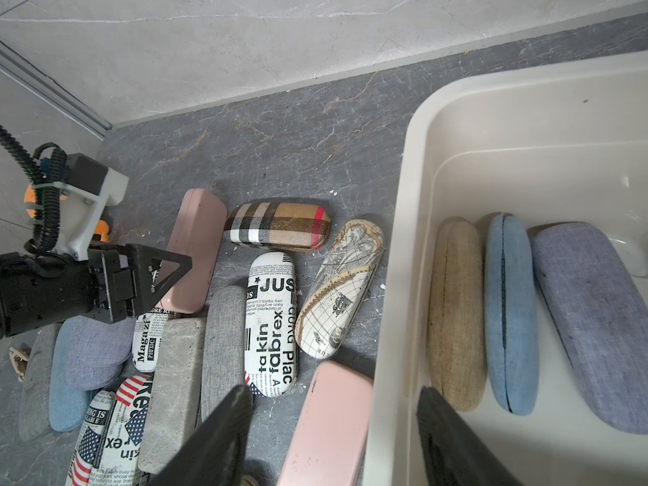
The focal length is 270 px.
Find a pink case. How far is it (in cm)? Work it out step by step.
Location: (196, 237)
Edge pixels: (168, 245), (216, 257)
Apparent size = √((216 - 168)² + (257 - 245)²) = 49 px
True size ≈ 6.5 cm
Distance = focal length × true size / apparent size = 270 × 6.5 / 49 = 35.8 cm
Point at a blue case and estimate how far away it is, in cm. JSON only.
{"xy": [509, 282], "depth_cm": 22.3}
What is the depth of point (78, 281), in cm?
25.3
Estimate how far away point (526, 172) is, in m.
0.217
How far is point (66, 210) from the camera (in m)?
0.245
